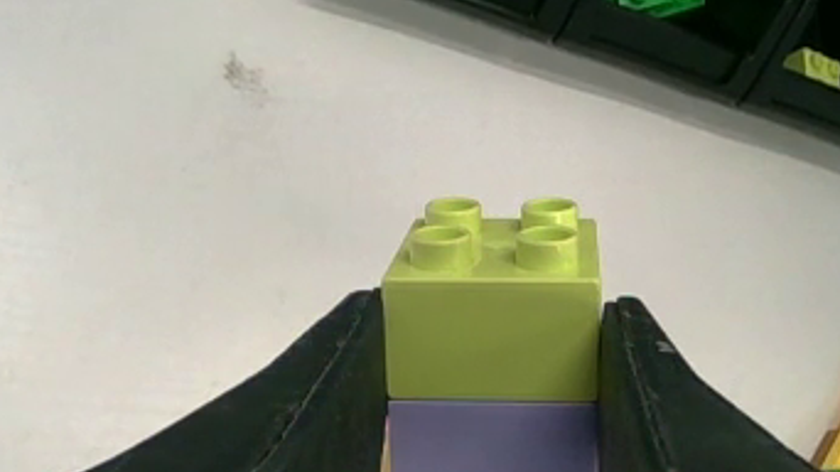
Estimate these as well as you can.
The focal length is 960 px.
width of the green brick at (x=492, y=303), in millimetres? 30 mm.
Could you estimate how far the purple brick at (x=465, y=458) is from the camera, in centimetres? 14.1 cm.
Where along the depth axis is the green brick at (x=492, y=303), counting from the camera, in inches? 5.3 in.
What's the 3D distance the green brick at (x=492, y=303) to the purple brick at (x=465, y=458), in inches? 1.0 in.
